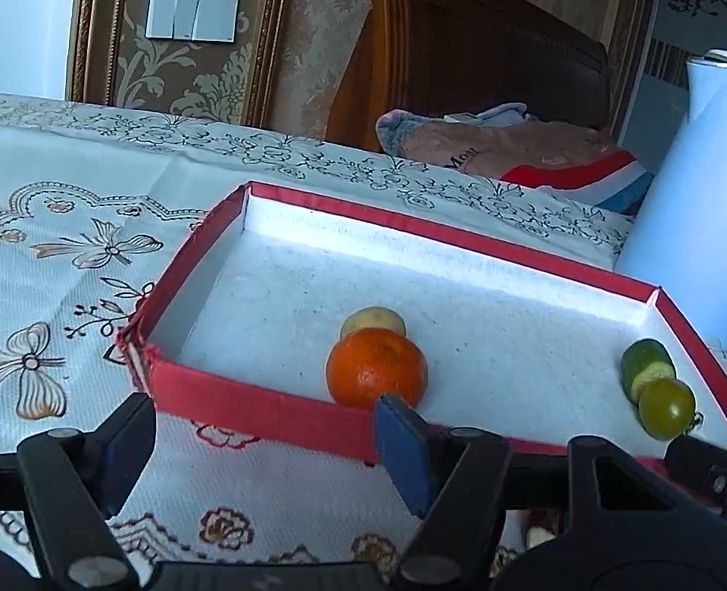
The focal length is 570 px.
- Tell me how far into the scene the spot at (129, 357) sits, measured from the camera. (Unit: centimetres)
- I'd say 19.8 centimetres.
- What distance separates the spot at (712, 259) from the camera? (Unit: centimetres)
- Estimated at 40.6 centimetres.
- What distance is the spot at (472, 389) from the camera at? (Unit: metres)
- Somewhere near 0.285 metres.
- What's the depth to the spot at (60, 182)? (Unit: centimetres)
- 37.1 centimetres.
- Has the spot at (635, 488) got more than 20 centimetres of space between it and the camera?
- no
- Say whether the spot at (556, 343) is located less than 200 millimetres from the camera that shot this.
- no
